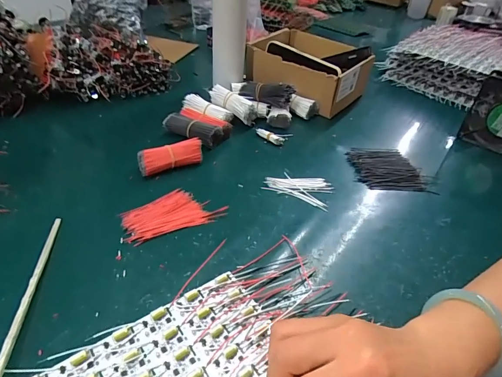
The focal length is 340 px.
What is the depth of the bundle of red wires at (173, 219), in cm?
42.2
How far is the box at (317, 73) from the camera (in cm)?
70.6
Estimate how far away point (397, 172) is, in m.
0.511
